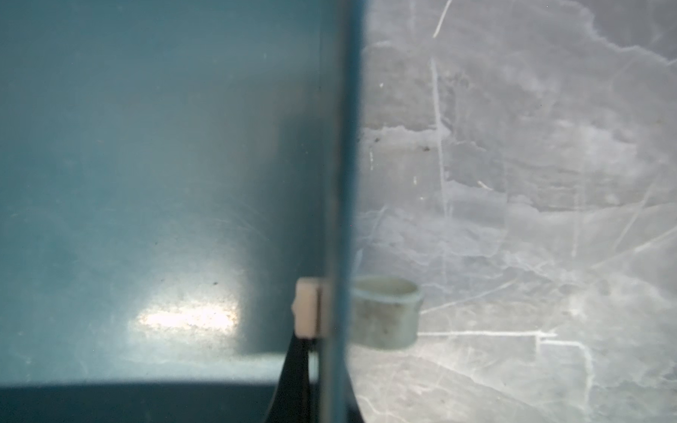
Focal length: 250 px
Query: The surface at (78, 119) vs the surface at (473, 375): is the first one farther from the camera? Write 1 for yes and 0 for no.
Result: 0
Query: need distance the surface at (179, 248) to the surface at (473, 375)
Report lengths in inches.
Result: About 5.2 in.
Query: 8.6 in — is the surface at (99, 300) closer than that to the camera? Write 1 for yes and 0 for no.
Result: 1
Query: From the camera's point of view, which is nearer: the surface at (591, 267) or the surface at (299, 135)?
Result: The surface at (299, 135).
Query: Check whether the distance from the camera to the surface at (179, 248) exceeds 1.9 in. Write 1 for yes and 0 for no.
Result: 1
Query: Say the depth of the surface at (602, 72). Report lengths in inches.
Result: About 3.7 in.
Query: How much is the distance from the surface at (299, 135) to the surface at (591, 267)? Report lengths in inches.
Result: About 5.1 in.
